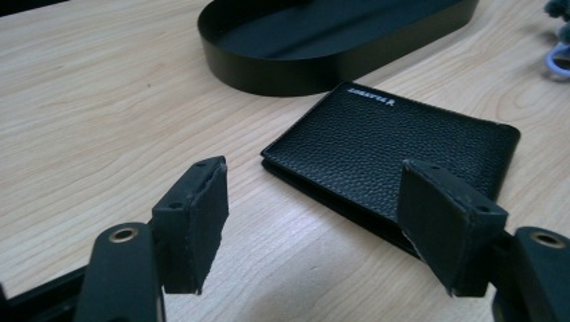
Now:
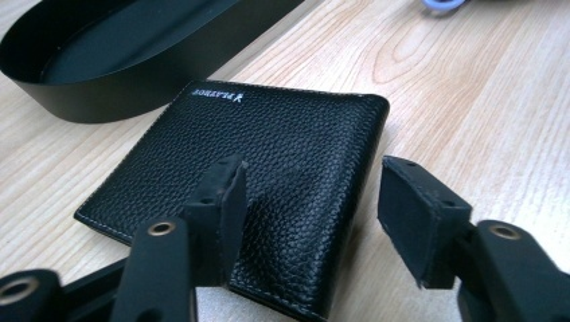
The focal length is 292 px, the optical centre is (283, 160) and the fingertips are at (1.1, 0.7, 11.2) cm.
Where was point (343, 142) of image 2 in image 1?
[483, 154]
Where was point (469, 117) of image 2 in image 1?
out of view
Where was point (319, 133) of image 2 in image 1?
[463, 142]
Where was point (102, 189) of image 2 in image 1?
[282, 141]
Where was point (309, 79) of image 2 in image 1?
[440, 104]
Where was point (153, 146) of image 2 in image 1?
[322, 121]
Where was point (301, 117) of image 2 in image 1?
[448, 127]
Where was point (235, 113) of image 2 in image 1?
[389, 112]
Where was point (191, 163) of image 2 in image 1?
[358, 138]
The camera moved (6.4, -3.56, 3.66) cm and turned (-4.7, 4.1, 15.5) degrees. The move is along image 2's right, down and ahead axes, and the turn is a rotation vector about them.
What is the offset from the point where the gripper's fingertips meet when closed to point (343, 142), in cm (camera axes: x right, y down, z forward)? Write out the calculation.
Match in image 1: (483, 154)
Lens distortion: small
With the camera's turn undone = (483, 154) rotated by (4.7, -4.1, -15.5) degrees = (444, 82)
Disparity in x = 444 - 343 = 101 px
Pixels from centre = 444 - 283 = 161 px
Depth = (focal length · move right - pixels from centre · move ahead) / disparity = (292 · 6.4 - 161 · 3.66) / 101 = (1868.8 - 589.26) / 101 = 1279.54 / 101 = 12.7 cm
Right of the camera = (x - centre x) · depth / focal length = (343 - 283) · 12.7 / 292 = 2.6 cm
Down from the camera = (y - centre y) · depth / focal length = (142 - 160) · 12.7 / 292 = -0.8 cm
Offset = (right, down, depth) - fingertips = (2.6, -0.8, 12.7) - (1.1, 0.7, 11.2) = (1.5, -1.5, 1.5) cm
Between the fingers? no
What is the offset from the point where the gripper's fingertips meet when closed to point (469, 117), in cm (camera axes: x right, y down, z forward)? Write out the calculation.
Match in image 1: out of view, so can't triangulate
Estimated depth ≈ 13.7 cm
Right of the camera = (x - centre x) · depth / focal length = (469 - 283) · 13.7 / 292 = 8.7 cm
Down from the camera = (y - centre y) · depth / focal length = (117 - 160) · 13.7 / 292 = -2.0 cm
Offset = (right, down, depth) - fingertips = (8.7, -2.0, 13.7) - (1.1, 0.7, 11.2) = (7.6, -2.7, 2.5) cm
Between the fingers? no
